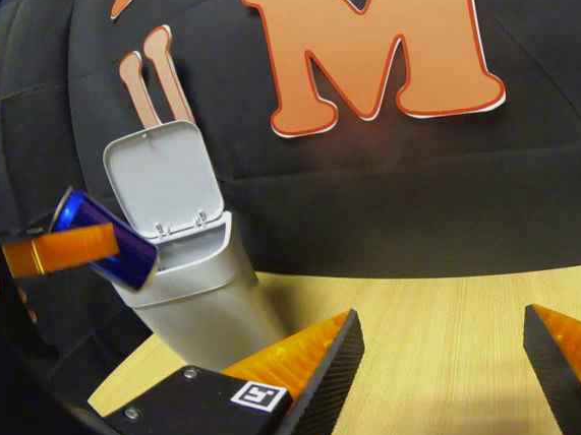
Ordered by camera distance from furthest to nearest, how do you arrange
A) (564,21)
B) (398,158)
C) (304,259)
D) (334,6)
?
(304,259) → (398,158) → (334,6) → (564,21)

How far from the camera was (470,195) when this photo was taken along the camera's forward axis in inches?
18.65

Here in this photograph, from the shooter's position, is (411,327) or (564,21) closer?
(564,21)

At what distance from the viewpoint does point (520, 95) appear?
33.9 cm

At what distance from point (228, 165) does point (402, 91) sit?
394 millimetres

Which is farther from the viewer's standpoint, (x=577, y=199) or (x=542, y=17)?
(x=577, y=199)

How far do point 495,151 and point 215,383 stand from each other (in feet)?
1.601

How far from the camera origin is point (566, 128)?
330 mm

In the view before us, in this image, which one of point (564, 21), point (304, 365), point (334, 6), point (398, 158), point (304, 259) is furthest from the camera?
point (304, 259)

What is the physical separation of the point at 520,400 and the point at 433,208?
1.314ft

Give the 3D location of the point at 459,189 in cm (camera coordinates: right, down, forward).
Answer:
(27.1, -4.9, 47.6)

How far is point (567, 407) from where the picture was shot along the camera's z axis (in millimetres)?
61

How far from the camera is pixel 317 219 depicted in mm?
653

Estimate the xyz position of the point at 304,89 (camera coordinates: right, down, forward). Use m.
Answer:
(0.011, -0.225, 0.488)

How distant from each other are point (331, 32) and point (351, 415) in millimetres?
685

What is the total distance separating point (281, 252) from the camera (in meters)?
0.777

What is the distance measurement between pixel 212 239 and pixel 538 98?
1.985 ft

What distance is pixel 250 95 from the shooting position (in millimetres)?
546

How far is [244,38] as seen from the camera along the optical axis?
0.486m

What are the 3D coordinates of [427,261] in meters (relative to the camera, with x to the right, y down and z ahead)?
(0.266, 0.106, 0.607)

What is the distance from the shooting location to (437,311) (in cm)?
58.2

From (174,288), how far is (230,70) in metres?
0.409

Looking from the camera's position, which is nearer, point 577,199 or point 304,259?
point 577,199
